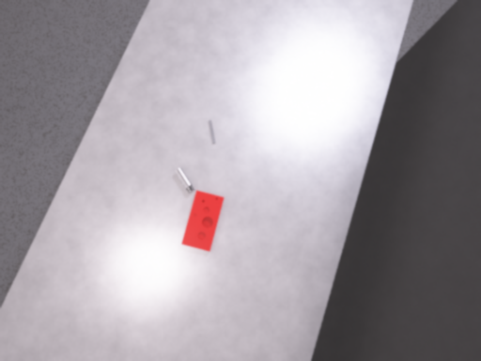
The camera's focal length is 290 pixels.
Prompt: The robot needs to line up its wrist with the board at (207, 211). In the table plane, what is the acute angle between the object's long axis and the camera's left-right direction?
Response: around 76 degrees

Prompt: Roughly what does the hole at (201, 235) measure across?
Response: around 2.0 centimetres

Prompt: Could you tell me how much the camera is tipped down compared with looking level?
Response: around 80 degrees

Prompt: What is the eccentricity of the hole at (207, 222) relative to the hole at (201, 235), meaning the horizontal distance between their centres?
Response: around 3.7 centimetres

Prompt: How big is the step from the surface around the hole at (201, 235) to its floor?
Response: around 0.8 centimetres

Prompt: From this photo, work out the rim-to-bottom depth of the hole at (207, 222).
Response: around 1.3 centimetres

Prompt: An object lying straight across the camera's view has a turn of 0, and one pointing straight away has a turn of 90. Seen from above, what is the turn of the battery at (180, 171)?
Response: around 56 degrees

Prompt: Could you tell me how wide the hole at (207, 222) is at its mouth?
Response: around 2.9 centimetres

